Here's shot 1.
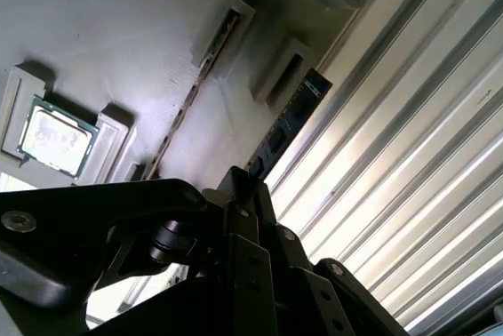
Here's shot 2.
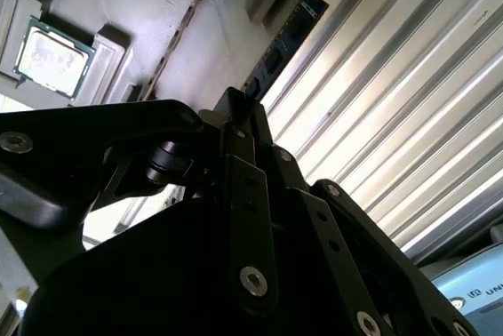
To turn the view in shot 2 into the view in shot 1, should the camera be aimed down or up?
up

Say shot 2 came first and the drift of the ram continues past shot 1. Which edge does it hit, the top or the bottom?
the bottom

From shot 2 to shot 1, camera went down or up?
up

